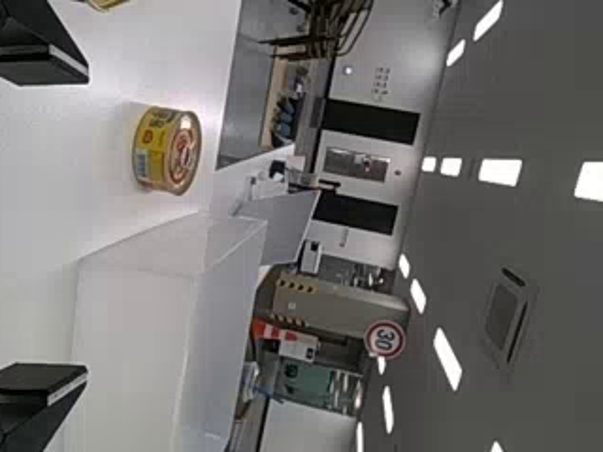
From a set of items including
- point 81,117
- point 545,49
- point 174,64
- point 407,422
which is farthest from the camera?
point 407,422

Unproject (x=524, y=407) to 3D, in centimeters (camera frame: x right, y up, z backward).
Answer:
(177.7, -145.5, -332.5)

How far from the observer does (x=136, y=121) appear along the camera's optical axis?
329 millimetres

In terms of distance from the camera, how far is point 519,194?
166.36 inches

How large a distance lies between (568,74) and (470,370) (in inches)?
121.06

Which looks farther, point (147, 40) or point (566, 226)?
point (566, 226)

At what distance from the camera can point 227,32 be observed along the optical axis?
0.49m

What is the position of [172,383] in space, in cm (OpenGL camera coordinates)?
(-9.5, -11.5, -29.3)

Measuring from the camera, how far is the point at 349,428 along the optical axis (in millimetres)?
10214

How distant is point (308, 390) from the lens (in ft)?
35.11

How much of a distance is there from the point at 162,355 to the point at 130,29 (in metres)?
0.24

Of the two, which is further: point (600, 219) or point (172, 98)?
point (600, 219)

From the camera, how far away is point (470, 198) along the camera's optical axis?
5680 mm

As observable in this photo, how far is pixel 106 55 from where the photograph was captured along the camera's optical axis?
0.27 m

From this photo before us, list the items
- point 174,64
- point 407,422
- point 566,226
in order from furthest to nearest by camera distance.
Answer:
point 407,422 → point 566,226 → point 174,64

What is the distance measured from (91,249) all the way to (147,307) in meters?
0.07

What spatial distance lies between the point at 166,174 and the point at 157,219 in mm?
82

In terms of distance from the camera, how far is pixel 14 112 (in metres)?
0.21

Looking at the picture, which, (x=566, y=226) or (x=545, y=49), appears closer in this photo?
(x=566, y=226)

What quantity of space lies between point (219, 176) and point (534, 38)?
505.8cm

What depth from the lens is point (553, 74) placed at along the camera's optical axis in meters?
4.04

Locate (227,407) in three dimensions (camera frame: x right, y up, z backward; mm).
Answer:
(-108, -262, -580)

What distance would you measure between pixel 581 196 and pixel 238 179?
2.95 metres
